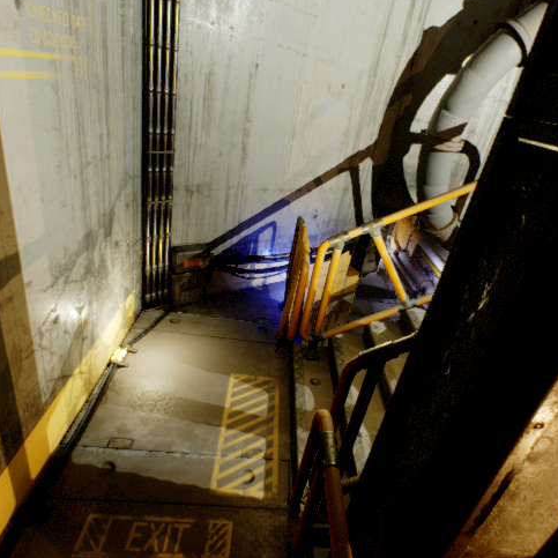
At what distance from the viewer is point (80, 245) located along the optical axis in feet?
9.84

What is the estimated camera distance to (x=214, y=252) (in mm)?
5166

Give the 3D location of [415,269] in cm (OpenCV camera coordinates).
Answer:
(787, -56, 2052)

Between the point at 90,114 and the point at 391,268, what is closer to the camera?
the point at 90,114

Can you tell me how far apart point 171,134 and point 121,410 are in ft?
9.19

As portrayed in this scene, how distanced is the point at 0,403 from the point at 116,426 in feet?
3.99

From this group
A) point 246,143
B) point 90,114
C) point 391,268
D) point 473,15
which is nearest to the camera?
point 90,114

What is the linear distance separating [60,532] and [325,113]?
16.7 ft

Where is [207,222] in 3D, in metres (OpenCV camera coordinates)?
(-0.90, -0.75, 4.87)

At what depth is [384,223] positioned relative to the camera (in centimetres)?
344

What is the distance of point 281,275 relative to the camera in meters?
6.14

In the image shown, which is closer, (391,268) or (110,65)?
(110,65)

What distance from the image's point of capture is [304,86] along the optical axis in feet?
15.3

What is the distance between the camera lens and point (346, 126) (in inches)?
211

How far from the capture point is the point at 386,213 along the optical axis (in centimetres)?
678

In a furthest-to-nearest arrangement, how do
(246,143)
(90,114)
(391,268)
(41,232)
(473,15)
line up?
1. (473,15)
2. (246,143)
3. (391,268)
4. (90,114)
5. (41,232)

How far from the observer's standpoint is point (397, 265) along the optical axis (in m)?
22.2

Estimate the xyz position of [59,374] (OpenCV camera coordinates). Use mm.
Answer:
(-1661, 725, 3034)

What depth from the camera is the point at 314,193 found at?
223 inches

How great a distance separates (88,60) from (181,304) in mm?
3057

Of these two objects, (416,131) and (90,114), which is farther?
(416,131)

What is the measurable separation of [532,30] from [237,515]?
6091 millimetres

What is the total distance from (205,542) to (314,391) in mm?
1546
